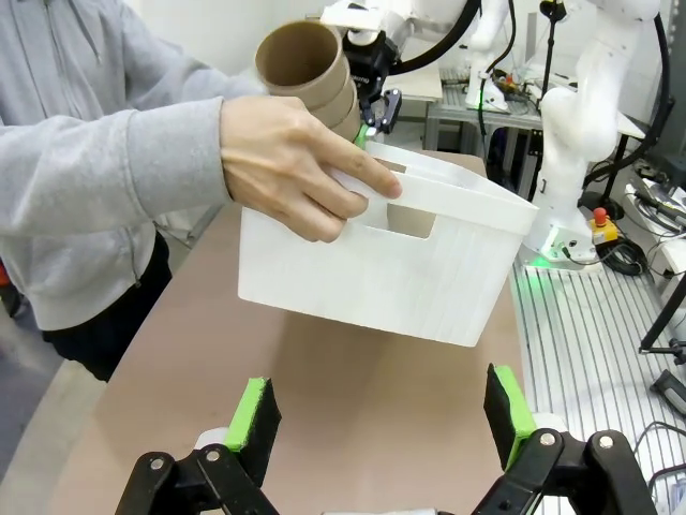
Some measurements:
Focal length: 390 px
the basket at (429, 269) depth = 13 inches.
point (136, 209) depth = 10 inches.
point (103, 405) depth = 18 inches.
point (482, 282) depth = 13 inches.
